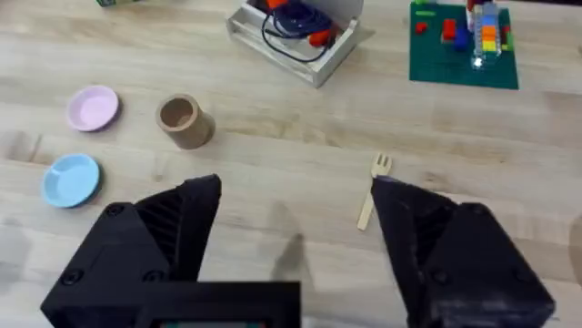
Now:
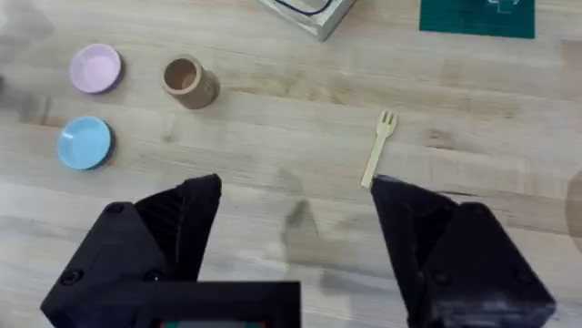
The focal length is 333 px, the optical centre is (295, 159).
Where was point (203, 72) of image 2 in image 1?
[199, 111]
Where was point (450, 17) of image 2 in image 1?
[438, 69]
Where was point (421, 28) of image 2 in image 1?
[411, 78]
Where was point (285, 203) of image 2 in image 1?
[278, 245]
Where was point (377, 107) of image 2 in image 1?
[372, 149]
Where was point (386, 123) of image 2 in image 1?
[381, 165]
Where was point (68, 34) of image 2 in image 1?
[70, 76]
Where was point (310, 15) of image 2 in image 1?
[306, 62]
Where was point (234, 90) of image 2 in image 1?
[229, 131]
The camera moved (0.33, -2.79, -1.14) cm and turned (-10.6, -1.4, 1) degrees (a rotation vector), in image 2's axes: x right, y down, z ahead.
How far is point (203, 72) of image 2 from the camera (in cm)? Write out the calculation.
Match in image 1: (199, 111)
Lens distortion: small
Without the rotation = (199, 111) rotated by (10.6, 1.4, -1) degrees = (202, 48)
Parallax in y = 48 − 72 = -24 px
Pixels from centre = 48 − 159 = -111 px
Depth = (focal length × move down − pixels from centre × move ahead) ÷ parallax = (333 × (-2.79) − (-111) × (-1.14)) ÷ (-24) = (-929.07 − 126.54) ÷ (-24) = -1055.61 ÷ (-24) = 44.0 cm
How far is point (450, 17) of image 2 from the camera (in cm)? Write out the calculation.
Match in image 1: (438, 69)
Lens distortion: small
Without the rotation = (438, 69) rotated by (10.6, 1.4, -1) degrees = (456, -6)
Parallax in y = -6 − 17 = -23 px
Pixels from centre = -6 − 159 = -165 px
Depth = (focal length × move down − pixels from centre × move ahead) ÷ parallax = (333 × (-2.79) − (-165) × (-1.14)) ÷ (-23) = (-929.07 − 188.1) ÷ (-23) = -1117.17 ÷ (-23) = 48.6 cm
